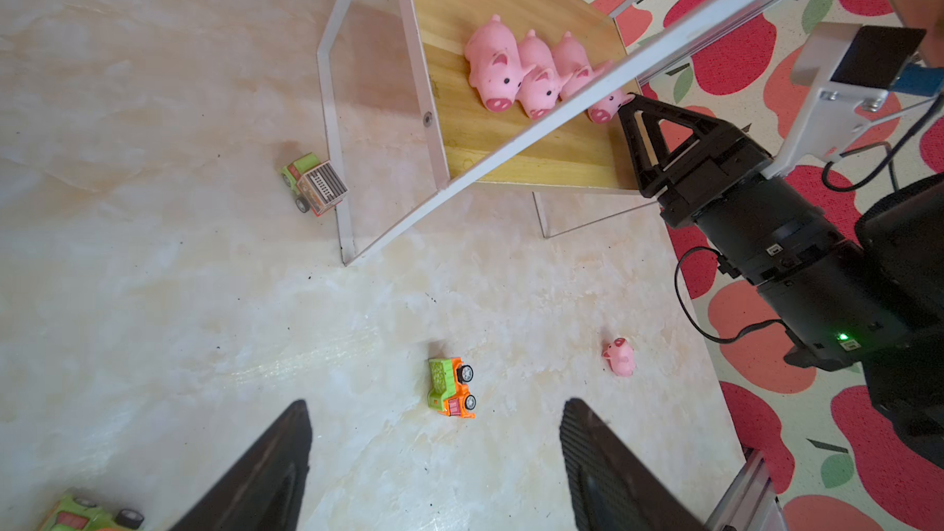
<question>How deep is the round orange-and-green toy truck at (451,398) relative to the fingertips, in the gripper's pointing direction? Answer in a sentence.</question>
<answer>In the gripper's forward direction, the gap from the tips to the round orange-and-green toy truck at (451,398) measures 13.8 centimetres.</answer>
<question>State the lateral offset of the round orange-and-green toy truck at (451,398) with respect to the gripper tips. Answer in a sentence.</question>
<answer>The lateral move that lines the hand up with the round orange-and-green toy truck at (451,398) is 1.3 centimetres right.</answer>
